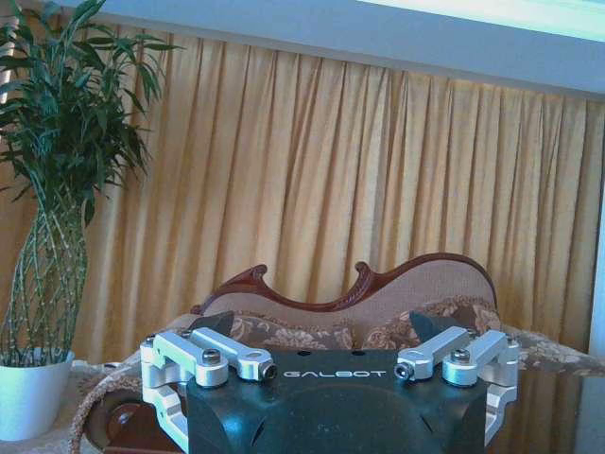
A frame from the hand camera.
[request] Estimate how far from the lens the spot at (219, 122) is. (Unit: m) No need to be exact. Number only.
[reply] 2.6
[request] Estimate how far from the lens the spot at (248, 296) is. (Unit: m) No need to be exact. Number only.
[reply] 2.0
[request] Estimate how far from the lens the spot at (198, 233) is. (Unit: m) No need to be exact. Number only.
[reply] 2.6
